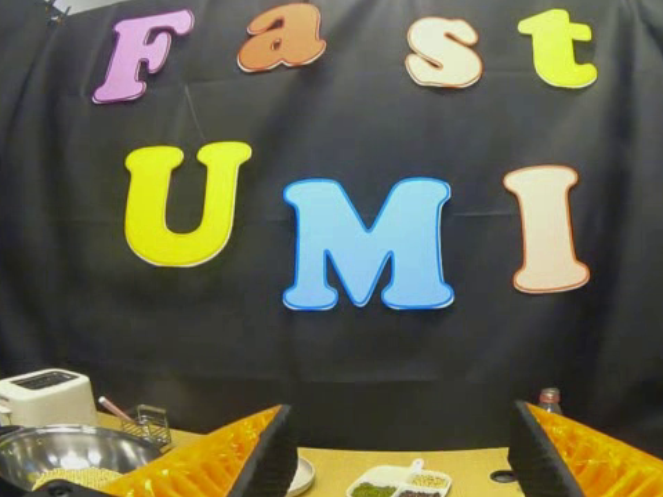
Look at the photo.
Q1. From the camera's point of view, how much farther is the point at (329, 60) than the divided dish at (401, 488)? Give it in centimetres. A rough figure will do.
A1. 35 cm

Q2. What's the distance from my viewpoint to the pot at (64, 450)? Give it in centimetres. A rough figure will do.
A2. 52 cm

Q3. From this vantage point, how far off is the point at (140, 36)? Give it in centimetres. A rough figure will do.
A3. 108 cm

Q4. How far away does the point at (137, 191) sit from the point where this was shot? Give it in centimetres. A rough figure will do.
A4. 101 cm

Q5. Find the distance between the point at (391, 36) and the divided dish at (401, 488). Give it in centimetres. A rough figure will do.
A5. 112 cm

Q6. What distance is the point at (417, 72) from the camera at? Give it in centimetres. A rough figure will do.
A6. 96 cm

